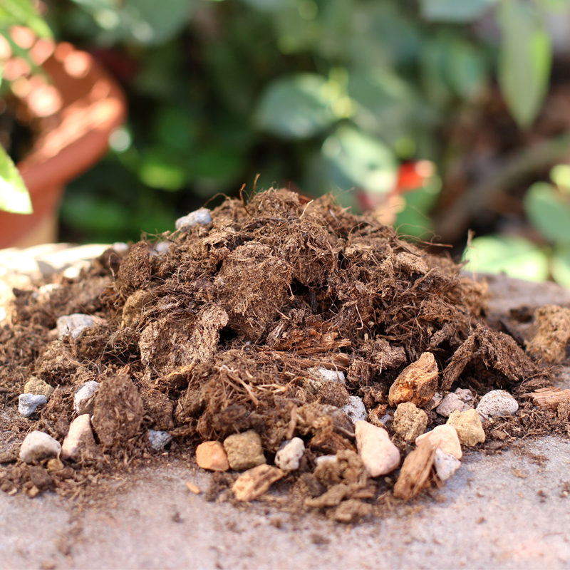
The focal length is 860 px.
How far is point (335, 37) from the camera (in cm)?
50.0
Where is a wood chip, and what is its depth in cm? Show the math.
Location: (415, 472)
Edges: (401, 498), (429, 442)
Apparent span = √((429 − 401)² + (498 − 442)²) = 63 px
True span ≈ 1.8 cm
Distance from the camera = focal length × true span ÷ apparent span = 860 × 1.8 ÷ 63 = 24.6 cm
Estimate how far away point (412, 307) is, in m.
0.29
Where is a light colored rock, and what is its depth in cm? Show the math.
Location: (375, 449)
Edges: (359, 421), (390, 472)
Apparent span = √((390 − 359)² + (472 − 421)²) = 60 px
True span ≈ 1.8 cm
Distance from the camera = focal length × true span ÷ apparent span = 860 × 1.8 ÷ 60 = 25.8 cm
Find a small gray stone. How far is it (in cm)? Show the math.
Location: (496, 404)
Edges: (477, 407), (517, 402)
Apparent span = √((517 − 477)² + (407 − 402)²) = 40 px
True span ≈ 1.3 cm
Distance from the camera = focal length × true span ÷ apparent span = 860 × 1.3 ÷ 40 = 27.9 cm
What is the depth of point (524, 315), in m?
0.35
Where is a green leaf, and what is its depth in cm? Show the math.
Location: (506, 257)
Edges: (464, 251), (547, 264)
Apparent span = √((547 − 464)² + (264 − 251)²) = 84 px
True span ≈ 4.6 cm
Distance from the camera = focal length × true span ÷ apparent span = 860 × 4.6 ÷ 84 = 47.1 cm
